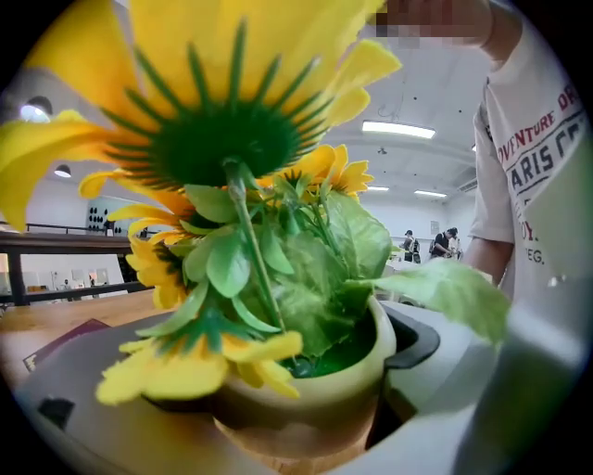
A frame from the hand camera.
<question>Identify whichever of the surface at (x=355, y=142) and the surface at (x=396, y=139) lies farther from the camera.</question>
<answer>the surface at (x=355, y=142)</answer>
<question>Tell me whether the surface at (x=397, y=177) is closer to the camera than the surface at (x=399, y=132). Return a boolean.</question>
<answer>false</answer>
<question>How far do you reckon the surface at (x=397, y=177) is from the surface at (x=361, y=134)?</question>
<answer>about 1.99 meters</answer>
